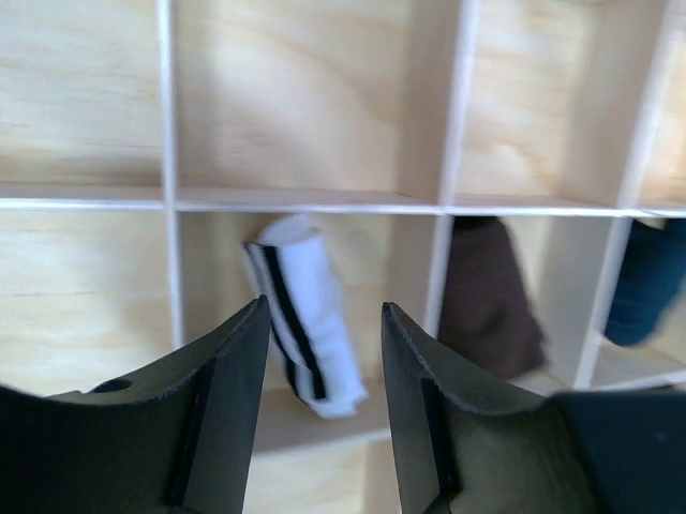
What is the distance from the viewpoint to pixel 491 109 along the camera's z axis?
22.8 cm

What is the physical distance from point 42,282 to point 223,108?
0.355ft

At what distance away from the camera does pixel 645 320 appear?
26.4 cm

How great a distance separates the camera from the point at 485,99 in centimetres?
22.5

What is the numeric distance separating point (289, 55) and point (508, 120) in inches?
4.99

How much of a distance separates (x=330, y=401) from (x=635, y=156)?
0.195 meters

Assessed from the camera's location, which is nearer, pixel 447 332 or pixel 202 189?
pixel 202 189

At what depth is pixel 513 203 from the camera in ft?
0.691

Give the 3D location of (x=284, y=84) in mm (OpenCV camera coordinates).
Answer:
(-26, -79, 189)

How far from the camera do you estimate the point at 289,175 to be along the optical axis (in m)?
0.201

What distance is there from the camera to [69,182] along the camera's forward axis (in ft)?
0.563

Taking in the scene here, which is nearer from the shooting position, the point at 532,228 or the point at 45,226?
the point at 45,226

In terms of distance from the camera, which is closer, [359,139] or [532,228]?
[359,139]

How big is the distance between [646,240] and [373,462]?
21.4cm

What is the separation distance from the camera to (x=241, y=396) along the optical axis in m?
0.108

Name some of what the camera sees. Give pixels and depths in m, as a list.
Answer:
- white sock [306,316]: 0.180 m

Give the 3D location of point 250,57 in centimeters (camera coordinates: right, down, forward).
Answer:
(-4.0, -8.8, 18.1)

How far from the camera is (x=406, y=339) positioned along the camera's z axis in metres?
0.105
